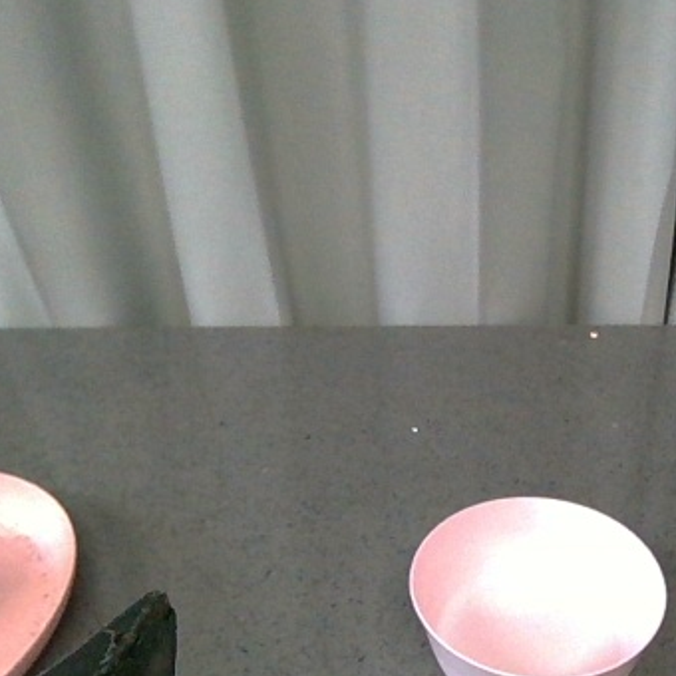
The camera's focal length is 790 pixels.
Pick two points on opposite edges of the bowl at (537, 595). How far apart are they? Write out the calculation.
Actual size: about 12.1 cm
Edges: (414, 608), (665, 608)
Size in pixels = 665 - 414 = 251 px
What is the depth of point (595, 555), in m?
0.426
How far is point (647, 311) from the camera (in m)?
0.705
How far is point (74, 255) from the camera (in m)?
0.701
